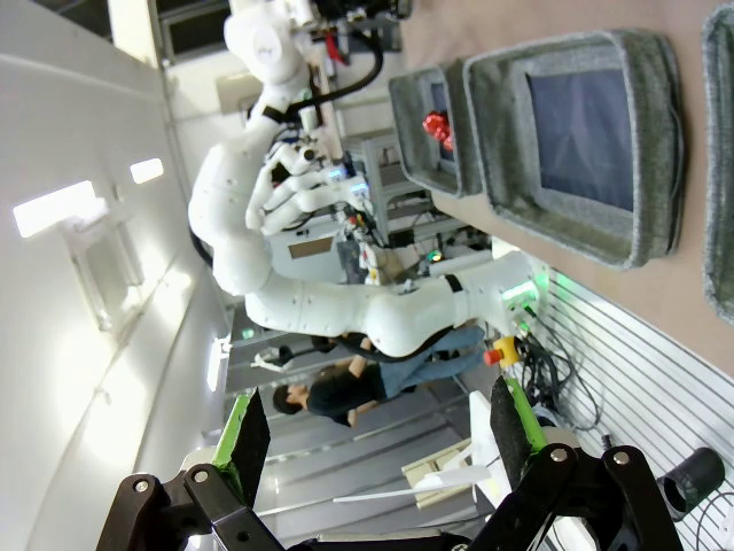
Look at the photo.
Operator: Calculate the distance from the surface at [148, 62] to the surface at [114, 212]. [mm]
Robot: 3122mm.
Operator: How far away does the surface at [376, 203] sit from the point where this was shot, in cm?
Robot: 216.8cm.
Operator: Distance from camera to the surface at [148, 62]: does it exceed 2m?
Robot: Yes.
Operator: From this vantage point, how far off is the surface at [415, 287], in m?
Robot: 0.895m.
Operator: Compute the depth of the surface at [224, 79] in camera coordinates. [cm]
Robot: 554.6cm.
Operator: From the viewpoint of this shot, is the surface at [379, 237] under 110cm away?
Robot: No.
